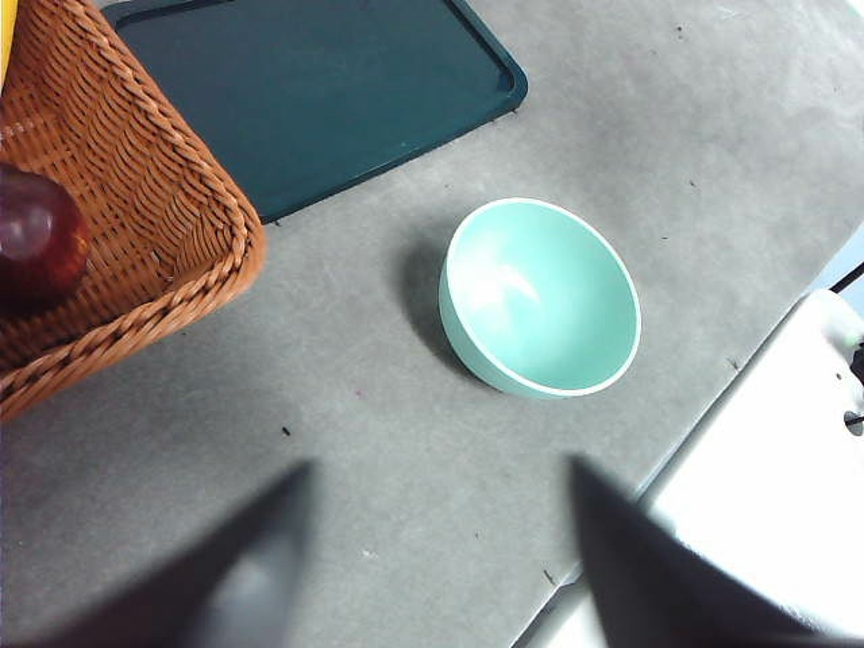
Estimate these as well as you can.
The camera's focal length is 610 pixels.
pointing at the dark tray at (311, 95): required horizontal and vertical move
(in mm) Just the number. Positive means right and down.
=> [-86, -71]
What forward advance puts the fingertips level with the brown wicker basket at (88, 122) in mm? Just the number.
=> 216
Distance and direction, both horizontal and vertical, from the gripper's aim to the brown wicker basket in mm? Just the number. Use signs: + is right and down.
=> [-176, -58]
Shift the hand to face the red apple: how much over and up or down in mm? Just the number. Use signs: + is right and down.
=> [-157, -22]
For this image, determine the depth of the red apple. (in mm) Just the number.
=> 241
what's the forward distance to the dark tray from the fingertips along the gripper's axis
(in mm) Just the number.
=> 320
